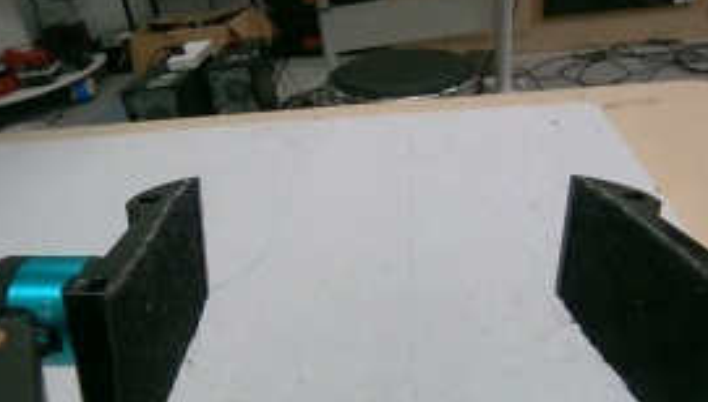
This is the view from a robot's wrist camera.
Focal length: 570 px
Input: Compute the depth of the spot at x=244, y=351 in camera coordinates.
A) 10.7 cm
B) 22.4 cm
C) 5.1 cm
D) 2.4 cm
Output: B)
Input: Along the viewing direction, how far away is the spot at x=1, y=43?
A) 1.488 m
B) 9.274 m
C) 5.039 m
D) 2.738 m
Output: D)
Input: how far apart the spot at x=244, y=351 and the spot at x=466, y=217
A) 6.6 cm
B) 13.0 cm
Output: B)
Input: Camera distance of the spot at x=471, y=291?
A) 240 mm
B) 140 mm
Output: A)
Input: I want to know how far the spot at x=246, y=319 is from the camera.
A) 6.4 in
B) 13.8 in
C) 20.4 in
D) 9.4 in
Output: D)
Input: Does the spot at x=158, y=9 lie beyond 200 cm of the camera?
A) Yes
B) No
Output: A)
